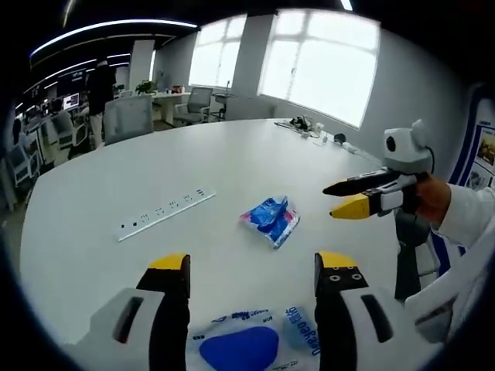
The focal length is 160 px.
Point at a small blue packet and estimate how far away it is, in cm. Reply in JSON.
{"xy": [275, 218], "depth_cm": 37.0}
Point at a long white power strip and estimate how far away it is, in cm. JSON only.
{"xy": [141, 222], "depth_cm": 30.1}
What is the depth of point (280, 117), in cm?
237.6
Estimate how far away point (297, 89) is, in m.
2.080
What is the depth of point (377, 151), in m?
1.619
